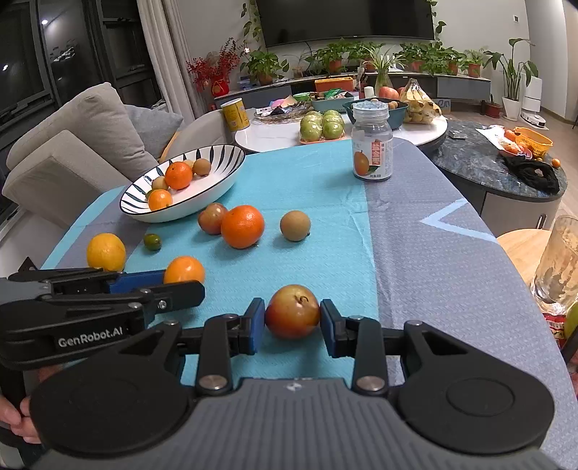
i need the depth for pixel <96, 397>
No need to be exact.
approximately 0.04 meters
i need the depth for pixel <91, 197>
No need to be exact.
approximately 0.54 meters
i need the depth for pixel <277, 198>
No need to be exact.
approximately 0.30 meters
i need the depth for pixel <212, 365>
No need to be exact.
approximately 0.06 meters
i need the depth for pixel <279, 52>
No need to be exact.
approximately 2.04 meters
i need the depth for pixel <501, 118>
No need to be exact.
approximately 2.05 meters
